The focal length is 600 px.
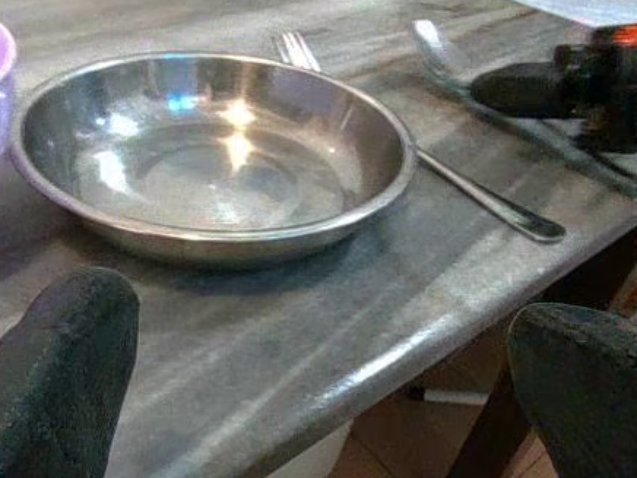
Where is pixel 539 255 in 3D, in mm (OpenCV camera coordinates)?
(92, 7, 251)

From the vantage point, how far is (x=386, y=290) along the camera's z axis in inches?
8.54

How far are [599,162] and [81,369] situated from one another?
0.317 metres

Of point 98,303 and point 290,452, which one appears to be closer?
point 98,303

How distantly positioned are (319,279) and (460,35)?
13.61 inches

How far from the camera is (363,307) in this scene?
8.17 inches

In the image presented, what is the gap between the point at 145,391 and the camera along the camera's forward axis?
164mm

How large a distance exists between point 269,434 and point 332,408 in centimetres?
2.1

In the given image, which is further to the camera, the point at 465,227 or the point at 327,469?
the point at 327,469

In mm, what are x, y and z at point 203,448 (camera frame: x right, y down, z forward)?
(-30, 56, 153)

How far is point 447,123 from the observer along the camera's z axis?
0.341m

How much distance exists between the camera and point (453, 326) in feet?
0.682

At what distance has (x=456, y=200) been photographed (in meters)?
0.273

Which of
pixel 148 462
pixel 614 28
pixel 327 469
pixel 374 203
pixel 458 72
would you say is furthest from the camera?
pixel 327 469

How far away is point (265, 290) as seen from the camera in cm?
20.6

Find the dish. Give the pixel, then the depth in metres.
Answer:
[212, 151], 0.264 metres

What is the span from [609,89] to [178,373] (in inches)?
10.10

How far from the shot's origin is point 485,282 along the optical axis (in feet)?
0.754
